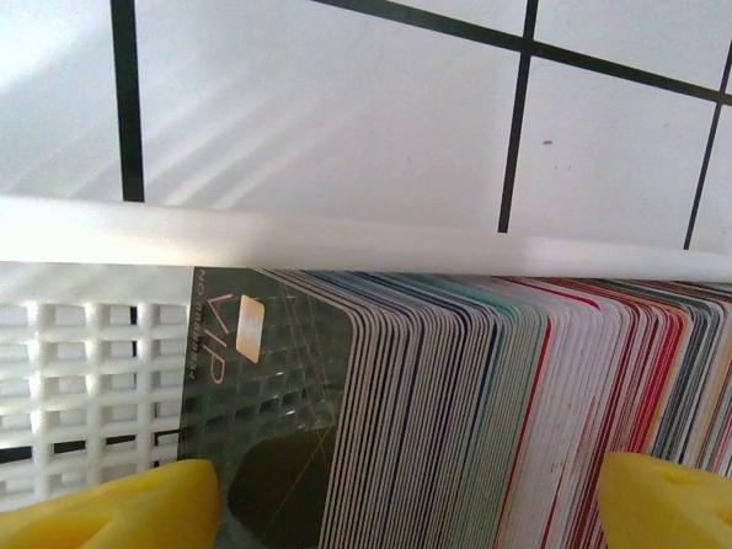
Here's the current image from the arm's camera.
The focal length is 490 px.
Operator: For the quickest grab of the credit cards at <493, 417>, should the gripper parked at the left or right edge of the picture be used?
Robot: right
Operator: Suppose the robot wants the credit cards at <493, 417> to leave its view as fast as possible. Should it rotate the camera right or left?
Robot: left
